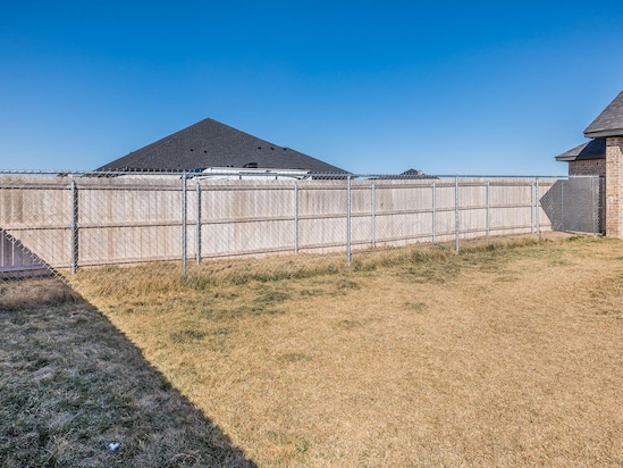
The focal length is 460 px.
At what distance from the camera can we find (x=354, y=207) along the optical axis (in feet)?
44.5

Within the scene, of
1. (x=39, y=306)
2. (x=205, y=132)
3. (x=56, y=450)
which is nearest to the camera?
(x=56, y=450)

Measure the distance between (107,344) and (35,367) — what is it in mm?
808

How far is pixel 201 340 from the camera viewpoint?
5380 mm

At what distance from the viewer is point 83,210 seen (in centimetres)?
999

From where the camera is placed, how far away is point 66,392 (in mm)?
3921

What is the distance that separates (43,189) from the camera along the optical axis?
9622 mm

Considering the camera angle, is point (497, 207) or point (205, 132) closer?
point (497, 207)

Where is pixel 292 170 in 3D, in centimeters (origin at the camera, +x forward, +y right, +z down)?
(1890, -78, -260)

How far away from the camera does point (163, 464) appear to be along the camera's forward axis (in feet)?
9.23

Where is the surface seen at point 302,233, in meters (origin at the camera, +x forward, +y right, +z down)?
(12.58, -0.24, -0.02)

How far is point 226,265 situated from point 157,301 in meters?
3.42

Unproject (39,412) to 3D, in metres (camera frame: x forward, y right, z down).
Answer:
(3.54, -2.05, 1.34)

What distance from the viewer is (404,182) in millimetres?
14482

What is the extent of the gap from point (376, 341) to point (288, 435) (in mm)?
2247

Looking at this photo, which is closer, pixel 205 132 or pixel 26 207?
pixel 26 207

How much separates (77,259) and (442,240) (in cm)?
1074

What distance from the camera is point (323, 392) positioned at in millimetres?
3842

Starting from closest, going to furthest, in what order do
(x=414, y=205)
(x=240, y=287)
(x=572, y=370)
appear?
(x=572, y=370)
(x=240, y=287)
(x=414, y=205)

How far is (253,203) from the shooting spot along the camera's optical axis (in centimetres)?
1182

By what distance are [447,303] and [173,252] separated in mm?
6735

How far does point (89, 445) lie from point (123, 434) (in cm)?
22

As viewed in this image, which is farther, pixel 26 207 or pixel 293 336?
pixel 26 207
